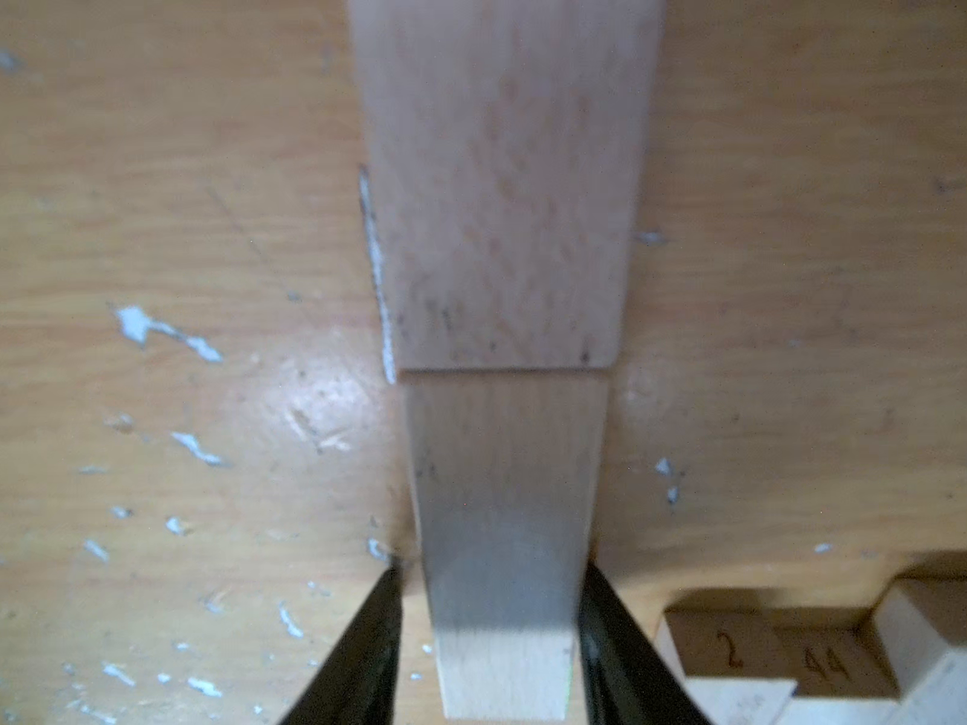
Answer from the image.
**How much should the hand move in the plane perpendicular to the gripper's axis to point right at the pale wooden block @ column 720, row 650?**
5.3 cm to the right and 0.5 cm down to line up with the pale wooden block @ column 720, row 650.

